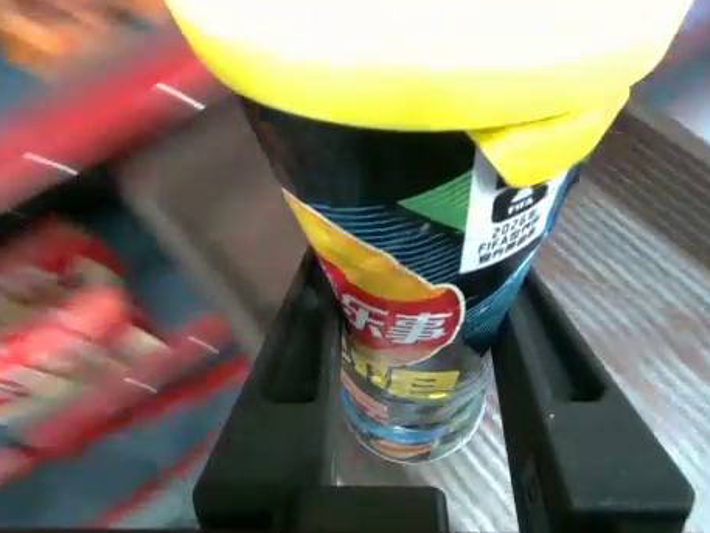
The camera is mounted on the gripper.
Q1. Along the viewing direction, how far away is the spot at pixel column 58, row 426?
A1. 73.5 centimetres

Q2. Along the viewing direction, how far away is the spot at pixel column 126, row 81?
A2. 40.6 centimetres

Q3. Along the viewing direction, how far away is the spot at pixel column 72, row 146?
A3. 39.6 centimetres

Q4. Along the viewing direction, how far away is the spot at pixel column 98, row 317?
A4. 64.7 centimetres

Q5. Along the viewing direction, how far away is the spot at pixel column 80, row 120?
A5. 39.6 centimetres

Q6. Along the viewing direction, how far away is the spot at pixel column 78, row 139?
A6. 39.7 centimetres

